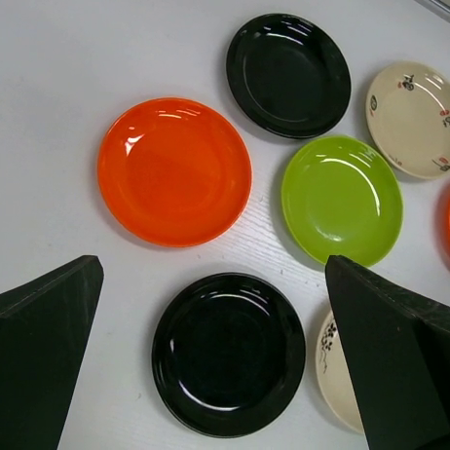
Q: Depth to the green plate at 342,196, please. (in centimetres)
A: Roughly 43.0 centimetres from the viewpoint.
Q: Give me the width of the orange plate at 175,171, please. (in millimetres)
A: Something like 150 millimetres.
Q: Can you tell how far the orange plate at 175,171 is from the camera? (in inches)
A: I'd estimate 15.0 inches.
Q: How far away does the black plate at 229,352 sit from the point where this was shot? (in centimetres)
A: Depth: 36.3 centimetres.
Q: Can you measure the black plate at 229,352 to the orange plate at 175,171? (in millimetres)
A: Around 183 millimetres.
